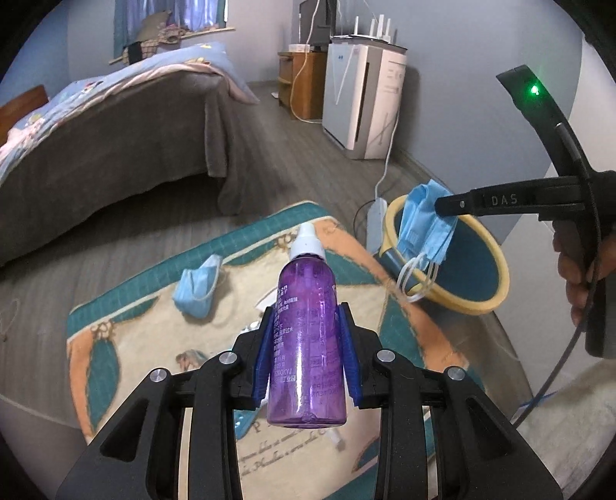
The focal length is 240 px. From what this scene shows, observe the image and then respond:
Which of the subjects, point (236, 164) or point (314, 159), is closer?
point (236, 164)

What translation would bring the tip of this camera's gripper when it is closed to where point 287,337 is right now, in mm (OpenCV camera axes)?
(-9, 1, -33)

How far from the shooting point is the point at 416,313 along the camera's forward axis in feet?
0.95

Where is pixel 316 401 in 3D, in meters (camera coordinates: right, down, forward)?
(0.003, 0.055, 0.077)

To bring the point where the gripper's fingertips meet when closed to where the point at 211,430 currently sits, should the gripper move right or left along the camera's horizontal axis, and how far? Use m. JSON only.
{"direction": "left", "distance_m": 0.025}

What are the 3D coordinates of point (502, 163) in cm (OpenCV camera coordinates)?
(65.3, -30.6, 55.4)

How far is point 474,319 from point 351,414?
1.783 feet

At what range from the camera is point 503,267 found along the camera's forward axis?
324 mm

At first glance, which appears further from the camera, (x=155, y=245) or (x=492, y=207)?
(x=155, y=245)

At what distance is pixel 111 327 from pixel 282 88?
185.4cm

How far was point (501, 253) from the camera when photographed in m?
0.34

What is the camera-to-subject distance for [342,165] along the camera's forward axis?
3.364ft

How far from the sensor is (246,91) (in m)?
0.61

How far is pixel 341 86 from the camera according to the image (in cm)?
91.0

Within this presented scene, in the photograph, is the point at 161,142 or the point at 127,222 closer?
the point at 161,142

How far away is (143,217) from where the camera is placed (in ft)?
2.42

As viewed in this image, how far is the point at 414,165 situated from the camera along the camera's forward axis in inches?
39.31

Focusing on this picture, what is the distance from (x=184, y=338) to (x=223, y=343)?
54 millimetres

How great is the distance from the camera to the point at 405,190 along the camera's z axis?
0.93 m

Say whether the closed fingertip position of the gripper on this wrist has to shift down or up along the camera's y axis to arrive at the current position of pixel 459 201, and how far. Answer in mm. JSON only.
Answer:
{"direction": "up", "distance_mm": 79}

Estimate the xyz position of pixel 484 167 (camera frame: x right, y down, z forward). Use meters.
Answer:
(0.632, -0.309, 0.636)

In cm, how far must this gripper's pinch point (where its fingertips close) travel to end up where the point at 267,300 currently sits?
18.2

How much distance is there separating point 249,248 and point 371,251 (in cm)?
39.5

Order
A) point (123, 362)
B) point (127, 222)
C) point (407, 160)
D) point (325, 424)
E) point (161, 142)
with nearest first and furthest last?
point (325, 424), point (123, 362), point (161, 142), point (127, 222), point (407, 160)

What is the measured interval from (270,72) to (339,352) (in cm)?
334.3

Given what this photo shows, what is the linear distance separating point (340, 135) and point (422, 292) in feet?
3.34

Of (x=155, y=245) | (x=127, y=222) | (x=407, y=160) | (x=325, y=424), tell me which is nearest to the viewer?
(x=325, y=424)
